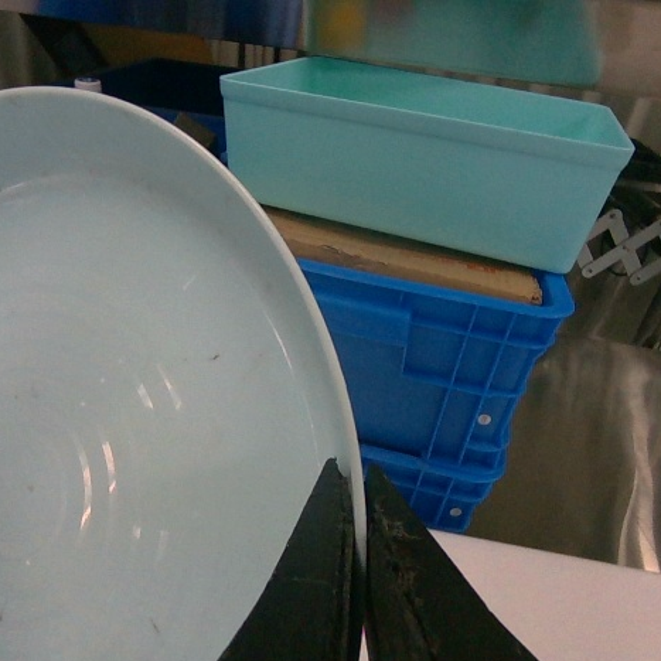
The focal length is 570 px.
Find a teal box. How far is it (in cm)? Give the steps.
Position in the image: (489, 170)
Edges: (225, 113), (606, 195)
Apparent size = √((606 - 225)² + (195 - 113)²) = 390 px
Real size ≈ 30.8 cm
Depth = focal length × real size / apparent size = 570 × 30.8 / 390 = 45.0 cm
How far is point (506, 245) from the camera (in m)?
0.452
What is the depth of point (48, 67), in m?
1.304
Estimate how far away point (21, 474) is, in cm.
13.3
